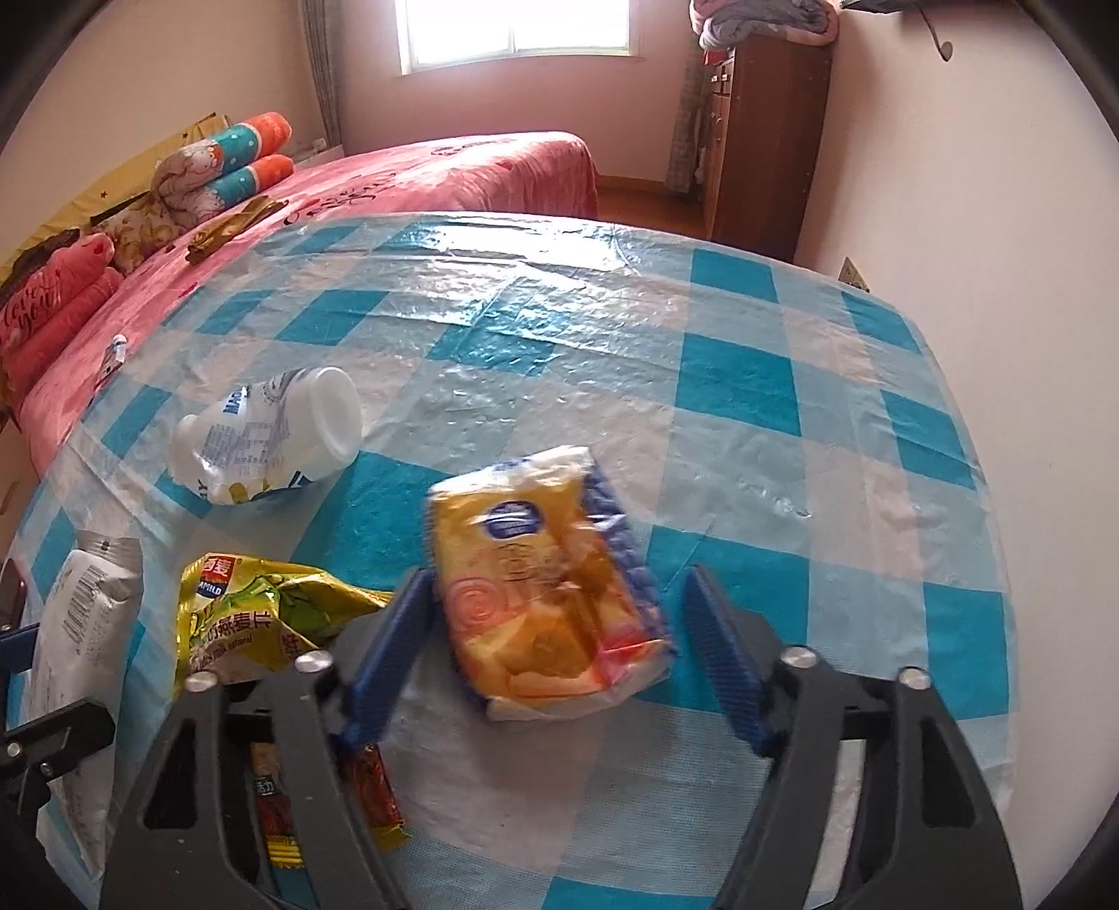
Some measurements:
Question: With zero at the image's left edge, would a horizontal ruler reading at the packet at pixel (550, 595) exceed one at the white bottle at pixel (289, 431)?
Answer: yes

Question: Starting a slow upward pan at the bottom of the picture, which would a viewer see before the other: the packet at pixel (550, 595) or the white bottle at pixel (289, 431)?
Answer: the packet

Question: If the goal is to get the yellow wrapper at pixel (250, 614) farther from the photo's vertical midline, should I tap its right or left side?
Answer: right

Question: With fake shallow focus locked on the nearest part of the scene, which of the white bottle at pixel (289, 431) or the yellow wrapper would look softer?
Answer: the white bottle

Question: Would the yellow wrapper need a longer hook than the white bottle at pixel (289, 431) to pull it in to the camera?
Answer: no

